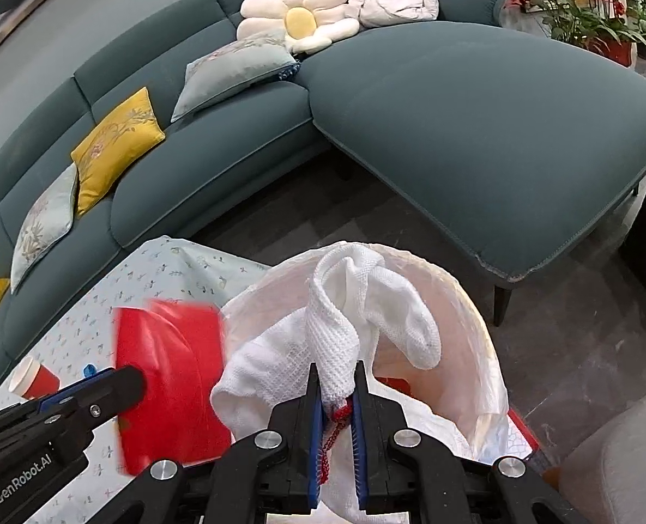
In terms of distance from the camera, does point column 92, row 296 exceed the white cloth near column 336, row 339?
Answer: Yes.
I want to know how far point column 541, row 194 is from the camera. Use inches. Answer in a sentence.
Answer: The z-distance from the camera to point column 541, row 194 is 15.1 inches.
What's the distance from my viewpoint to point column 53, row 286 in inches? Answer in a sentence.
Answer: The distance from the camera to point column 53, row 286 is 32.8 inches.
Estimate the true distance between the white cloth near column 336, row 339 and point column 239, row 253. Use inches. Answer in a sentence.
Answer: A straight line from the white cloth near column 336, row 339 to point column 239, row 253 would be 41.5 inches long.
